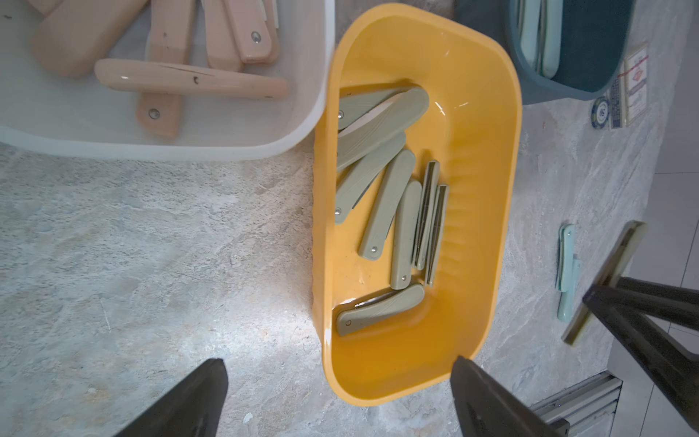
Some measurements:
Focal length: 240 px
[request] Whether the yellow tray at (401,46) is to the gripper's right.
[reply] yes
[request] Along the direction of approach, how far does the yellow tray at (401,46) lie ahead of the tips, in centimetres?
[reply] approx. 14.1 cm
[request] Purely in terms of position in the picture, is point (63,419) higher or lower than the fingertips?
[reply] lower
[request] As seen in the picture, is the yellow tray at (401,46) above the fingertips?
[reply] yes
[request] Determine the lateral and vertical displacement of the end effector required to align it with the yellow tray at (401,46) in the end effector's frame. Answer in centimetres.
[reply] right: 4.2 cm / up: 11.7 cm
